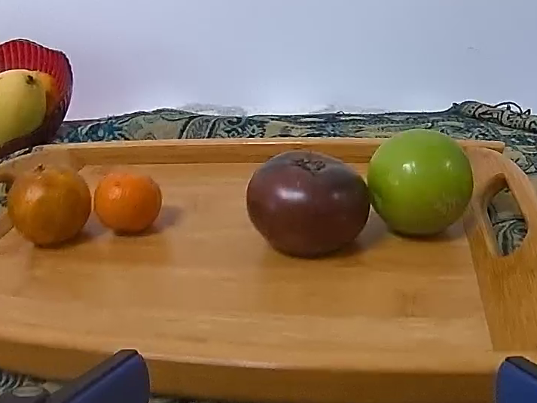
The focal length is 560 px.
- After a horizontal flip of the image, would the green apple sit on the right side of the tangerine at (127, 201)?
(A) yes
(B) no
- B
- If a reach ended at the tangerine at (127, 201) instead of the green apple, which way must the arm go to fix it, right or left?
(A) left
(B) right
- B
